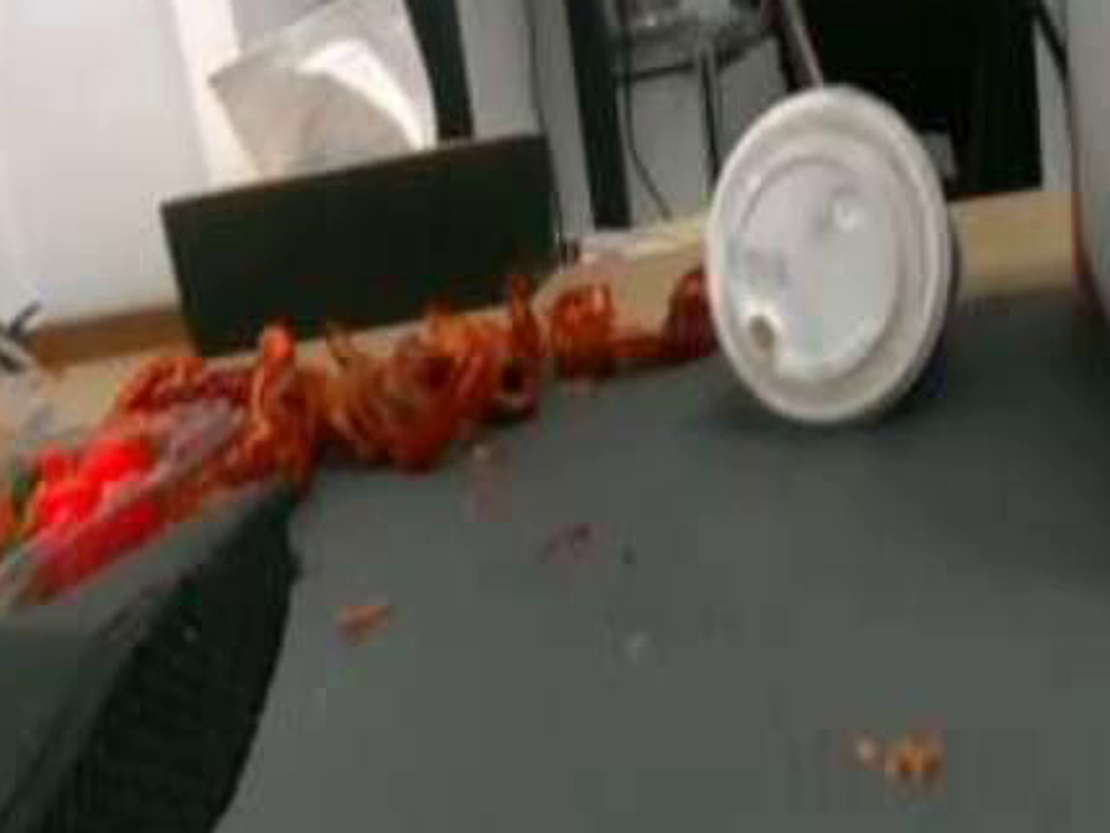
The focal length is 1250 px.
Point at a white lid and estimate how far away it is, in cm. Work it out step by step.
Position in the image: (831, 249)
Opposite edges: (707, 256), (953, 256)
Size in pixels = 953 - 707 = 246 px
True size ≈ 9.0 cm
Depth = focal length * true size / size in pixels = 1250 * 9.0 / 246 = 45.7 cm
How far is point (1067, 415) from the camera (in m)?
0.420
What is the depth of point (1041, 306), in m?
0.547
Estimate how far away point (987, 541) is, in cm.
34.7
